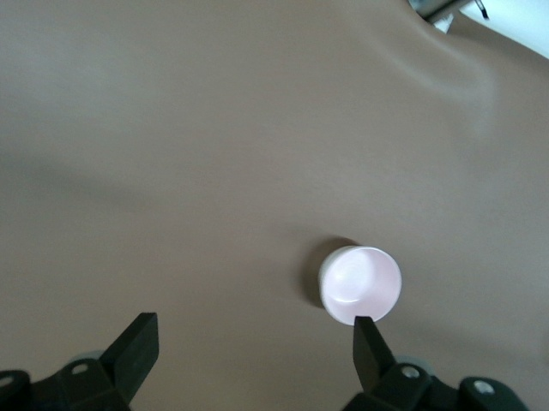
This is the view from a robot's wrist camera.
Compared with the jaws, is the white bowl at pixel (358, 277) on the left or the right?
right
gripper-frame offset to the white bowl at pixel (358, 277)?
13.7 centimeters right, 7.6 centimeters down, 34.9 centimeters forward
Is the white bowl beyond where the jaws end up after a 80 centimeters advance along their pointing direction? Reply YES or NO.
NO
